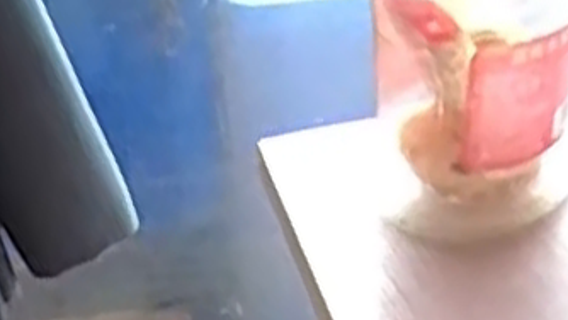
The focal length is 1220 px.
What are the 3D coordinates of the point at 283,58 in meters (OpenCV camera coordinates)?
(-0.001, -0.100, 1.198)

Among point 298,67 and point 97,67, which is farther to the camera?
point 298,67

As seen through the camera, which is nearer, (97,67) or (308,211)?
(308,211)

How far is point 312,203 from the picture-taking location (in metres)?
0.602

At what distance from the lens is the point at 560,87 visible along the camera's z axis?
56.4cm

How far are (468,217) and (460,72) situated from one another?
8.0 centimetres

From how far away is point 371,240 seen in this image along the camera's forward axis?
0.600m

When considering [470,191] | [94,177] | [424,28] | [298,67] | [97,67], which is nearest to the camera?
[424,28]

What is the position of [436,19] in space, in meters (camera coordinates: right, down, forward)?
(0.066, -0.061, 0.529)

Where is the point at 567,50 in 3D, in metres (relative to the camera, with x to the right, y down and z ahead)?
(0.129, -0.050, 0.554)

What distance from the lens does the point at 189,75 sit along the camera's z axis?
3.141ft

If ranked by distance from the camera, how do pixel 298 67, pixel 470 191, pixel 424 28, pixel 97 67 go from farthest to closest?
pixel 298 67 > pixel 97 67 > pixel 470 191 > pixel 424 28

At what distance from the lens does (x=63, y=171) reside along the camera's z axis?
67.6 cm

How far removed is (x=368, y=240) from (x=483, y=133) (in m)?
0.085

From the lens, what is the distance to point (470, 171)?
1.929ft

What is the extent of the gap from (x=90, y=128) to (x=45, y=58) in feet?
0.204

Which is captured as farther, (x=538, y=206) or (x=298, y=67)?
(x=298, y=67)

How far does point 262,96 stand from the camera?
3.812ft

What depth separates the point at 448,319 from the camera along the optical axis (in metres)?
0.559

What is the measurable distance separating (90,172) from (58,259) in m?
0.075

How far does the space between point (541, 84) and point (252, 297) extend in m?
0.730

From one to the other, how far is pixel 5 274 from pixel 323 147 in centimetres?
20.1

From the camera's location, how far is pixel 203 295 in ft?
4.006
